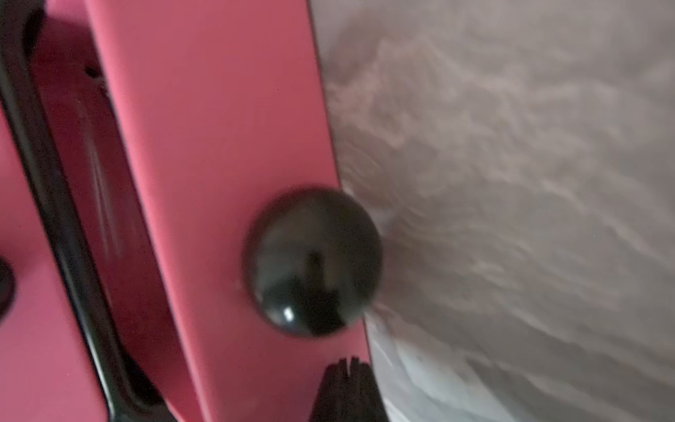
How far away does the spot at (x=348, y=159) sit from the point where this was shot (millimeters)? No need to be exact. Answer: ~95 mm
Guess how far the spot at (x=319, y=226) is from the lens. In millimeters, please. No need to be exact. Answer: ~75 mm
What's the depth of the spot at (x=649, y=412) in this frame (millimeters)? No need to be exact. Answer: ~58 mm
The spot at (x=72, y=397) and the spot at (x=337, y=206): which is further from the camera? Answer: the spot at (x=72, y=397)
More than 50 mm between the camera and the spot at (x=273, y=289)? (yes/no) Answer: yes
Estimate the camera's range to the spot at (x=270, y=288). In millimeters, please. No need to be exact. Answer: ~75 mm
